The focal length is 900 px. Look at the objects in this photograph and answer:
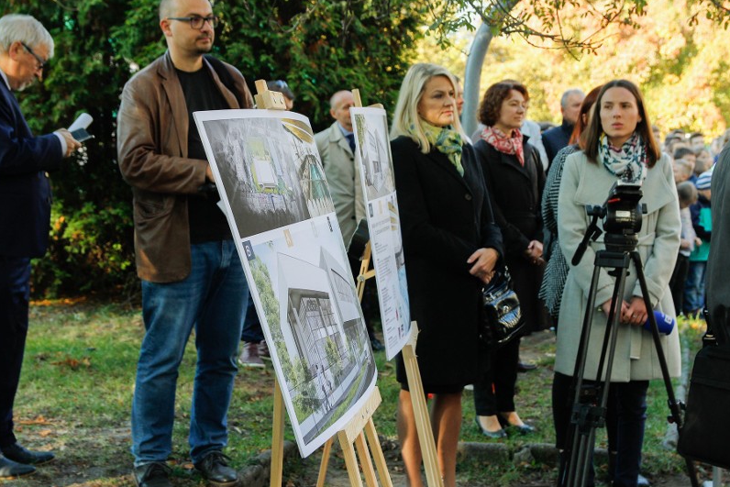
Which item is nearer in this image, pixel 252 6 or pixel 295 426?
pixel 295 426

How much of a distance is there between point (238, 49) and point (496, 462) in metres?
5.38

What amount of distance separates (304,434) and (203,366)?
2079mm

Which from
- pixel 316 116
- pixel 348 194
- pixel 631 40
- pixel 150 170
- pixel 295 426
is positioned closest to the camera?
pixel 295 426

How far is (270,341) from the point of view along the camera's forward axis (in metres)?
2.59

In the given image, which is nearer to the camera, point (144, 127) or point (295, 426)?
point (295, 426)

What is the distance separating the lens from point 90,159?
10523 mm

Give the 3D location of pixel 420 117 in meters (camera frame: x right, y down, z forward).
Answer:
(0.28, -0.63, 4.47)

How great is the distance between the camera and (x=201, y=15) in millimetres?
4355

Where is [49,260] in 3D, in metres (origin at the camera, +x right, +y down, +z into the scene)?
(-3.83, 0.21, 10.92)

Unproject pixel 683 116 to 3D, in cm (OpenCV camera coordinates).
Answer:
(1011, -401, 2844)

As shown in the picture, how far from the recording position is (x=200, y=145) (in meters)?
4.40

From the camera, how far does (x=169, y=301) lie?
13.9 feet

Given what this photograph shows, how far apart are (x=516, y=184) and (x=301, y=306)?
11.7 feet

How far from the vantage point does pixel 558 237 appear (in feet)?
15.5

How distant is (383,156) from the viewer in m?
4.04

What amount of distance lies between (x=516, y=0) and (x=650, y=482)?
9.35ft

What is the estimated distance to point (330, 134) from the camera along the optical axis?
806cm

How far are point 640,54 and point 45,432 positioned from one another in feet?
79.2

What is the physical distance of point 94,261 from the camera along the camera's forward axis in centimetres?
1102

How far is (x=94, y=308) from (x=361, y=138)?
7.70 metres

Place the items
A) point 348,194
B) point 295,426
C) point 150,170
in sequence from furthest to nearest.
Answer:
point 348,194, point 150,170, point 295,426

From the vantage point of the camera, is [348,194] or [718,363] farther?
[348,194]
